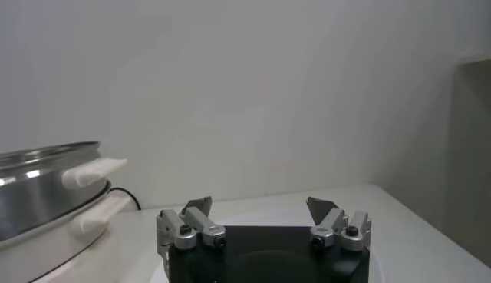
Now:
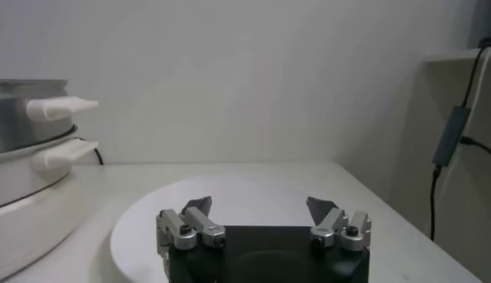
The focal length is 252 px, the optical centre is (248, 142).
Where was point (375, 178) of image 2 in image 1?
[423, 196]
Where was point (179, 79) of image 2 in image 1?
[203, 120]
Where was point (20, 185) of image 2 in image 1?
[61, 251]
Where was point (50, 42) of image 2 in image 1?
[88, 103]
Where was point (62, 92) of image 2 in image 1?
[95, 155]
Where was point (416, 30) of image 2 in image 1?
[443, 34]
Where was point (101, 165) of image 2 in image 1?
[139, 210]
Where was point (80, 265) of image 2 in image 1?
out of view
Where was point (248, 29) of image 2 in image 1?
[263, 63]
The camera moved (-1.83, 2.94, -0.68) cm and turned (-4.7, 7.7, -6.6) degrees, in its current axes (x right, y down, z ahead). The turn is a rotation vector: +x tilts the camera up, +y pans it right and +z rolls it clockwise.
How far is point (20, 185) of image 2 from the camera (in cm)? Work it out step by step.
Match in image 1: (61, 251)
Lens distortion: small
Corrected for the turn = (61, 251) rotated by (4.7, -7.7, 6.6) degrees = (-2, 213)
Disparity in y = 213 - 185 = 28 px
Pixels from centre = 213 - 142 = 71 px
Depth = (focal length * move down - pixels from centre * move ahead) / disparity = (252 * 2.94 - 71 * (-0.68)) / 28 = (740.88 - (-48.28)) / 28 = 789.16 / 28 = 28.2 cm
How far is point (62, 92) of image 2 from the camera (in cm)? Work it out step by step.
Match in image 1: (95, 155)
Lens distortion: small
Corrected for the turn = (95, 155) rotated by (4.7, -7.7, 6.6) degrees = (45, 113)
Disparity in y = 113 - 92 = 21 px
Pixels from centre = 113 - 142 = -29 px
Depth = (focal length * move down - pixels from centre * move ahead) / disparity = (252 * 2.94 - (-29) * (-0.68)) / 21 = (740.88 - 19.72) / 21 = 721.16 / 21 = 34.3 cm
